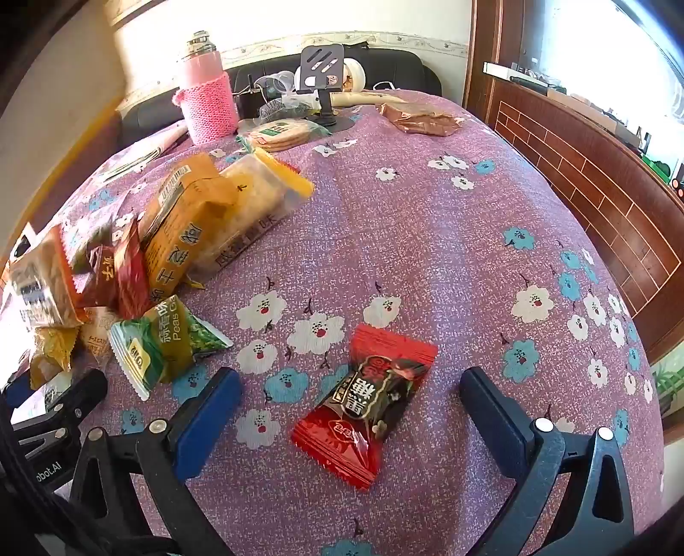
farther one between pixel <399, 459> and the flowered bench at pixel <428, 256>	the flowered bench at pixel <428, 256>
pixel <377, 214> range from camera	0.172 m
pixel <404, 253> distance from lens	0.150 m
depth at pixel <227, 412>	0.092 m
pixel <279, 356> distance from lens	0.118 m
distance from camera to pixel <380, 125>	0.280 m
